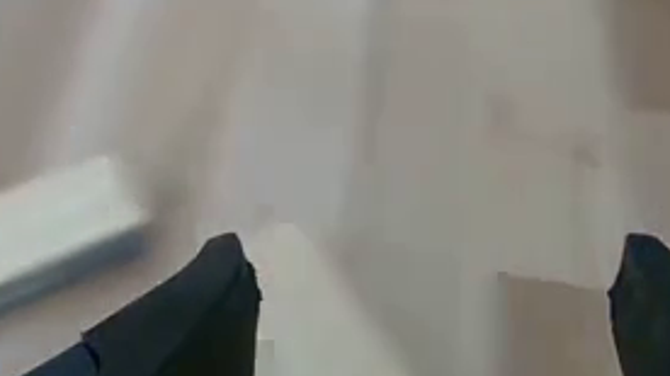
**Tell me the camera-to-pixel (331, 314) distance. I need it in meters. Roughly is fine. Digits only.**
0.20

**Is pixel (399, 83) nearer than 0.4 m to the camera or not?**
yes

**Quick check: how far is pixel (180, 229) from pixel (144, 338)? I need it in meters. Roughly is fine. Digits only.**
0.15

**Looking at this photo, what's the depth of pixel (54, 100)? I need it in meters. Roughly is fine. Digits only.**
0.23

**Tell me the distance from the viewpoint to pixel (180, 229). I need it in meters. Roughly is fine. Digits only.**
0.22

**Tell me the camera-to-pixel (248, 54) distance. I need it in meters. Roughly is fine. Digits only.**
0.26

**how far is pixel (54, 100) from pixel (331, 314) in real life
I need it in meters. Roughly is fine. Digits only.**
0.11

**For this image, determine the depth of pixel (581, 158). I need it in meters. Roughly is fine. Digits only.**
0.26

